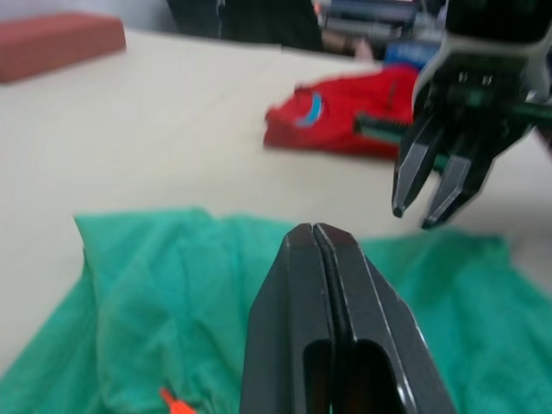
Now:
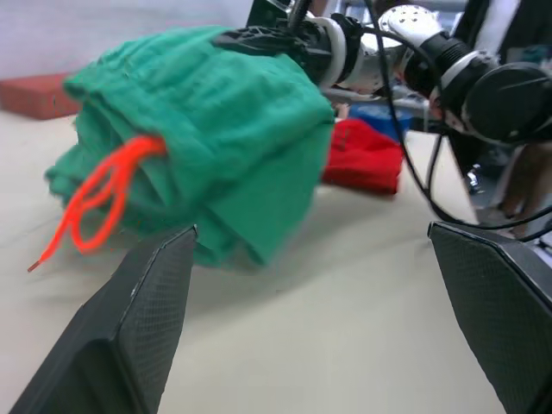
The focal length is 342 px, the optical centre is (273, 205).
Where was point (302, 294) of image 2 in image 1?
hidden
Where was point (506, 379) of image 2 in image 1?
on the gripper
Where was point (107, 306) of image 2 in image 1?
on the gripper
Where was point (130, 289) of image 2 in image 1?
on the gripper
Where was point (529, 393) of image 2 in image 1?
on the gripper
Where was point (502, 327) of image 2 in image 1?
on the gripper
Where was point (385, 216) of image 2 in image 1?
hidden
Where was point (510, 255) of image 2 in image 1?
on the gripper
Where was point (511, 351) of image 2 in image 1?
on the gripper
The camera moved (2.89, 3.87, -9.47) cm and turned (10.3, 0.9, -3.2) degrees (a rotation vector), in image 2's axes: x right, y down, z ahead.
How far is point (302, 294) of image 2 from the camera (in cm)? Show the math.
Same point in image 1: hidden, so can't triangulate
Estimated depth ~ 25.2 cm
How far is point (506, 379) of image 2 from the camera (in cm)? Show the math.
Same point in image 1: it moves with the camera, so can't triangulate
Estimated depth ~ 6.8 cm
